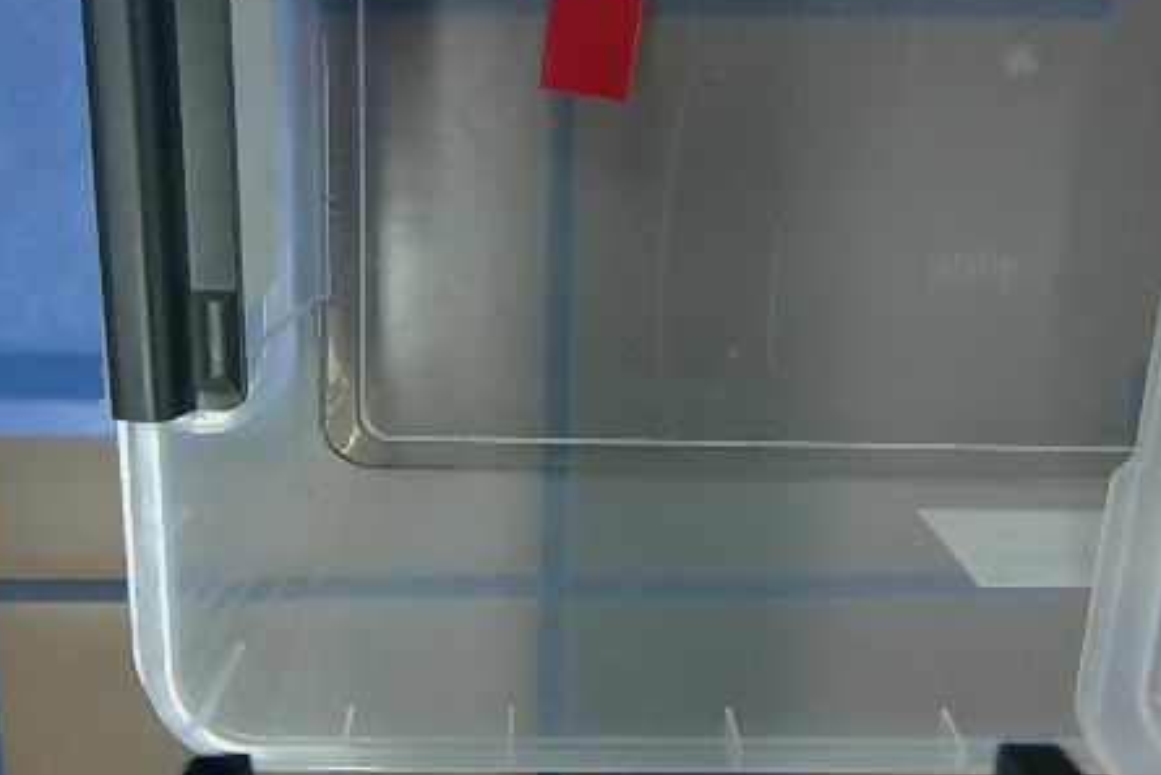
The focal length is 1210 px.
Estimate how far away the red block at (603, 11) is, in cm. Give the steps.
Real span ≈ 3.1 cm
Opposite edges: (550, 3), (641, 17)
Apparent span = sqrt((641 - 550)^2 + (17 - 3)^2) = 92 px
Depth = focal length * real span / apparent span = 1210 * 3.1 / 92 = 40.8 cm
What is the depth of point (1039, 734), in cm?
33.5
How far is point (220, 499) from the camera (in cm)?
35.4
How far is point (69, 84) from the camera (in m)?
0.45
